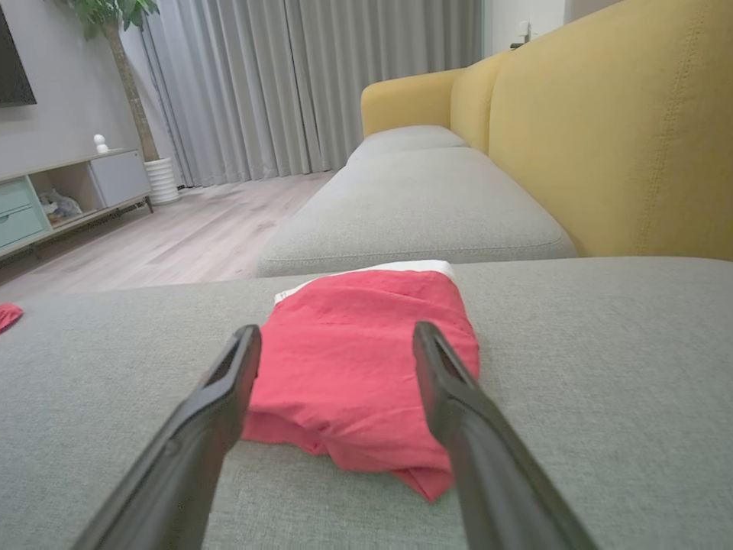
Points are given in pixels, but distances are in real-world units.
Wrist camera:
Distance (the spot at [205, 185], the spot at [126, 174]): 1.25 metres
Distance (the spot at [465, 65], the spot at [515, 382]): 3.63 metres
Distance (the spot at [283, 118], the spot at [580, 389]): 3.77 metres
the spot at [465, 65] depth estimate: 3.33 metres
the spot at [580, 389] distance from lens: 0.25 metres
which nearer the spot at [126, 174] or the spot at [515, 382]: the spot at [515, 382]
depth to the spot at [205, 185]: 3.83 metres
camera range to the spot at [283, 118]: 3.57 metres
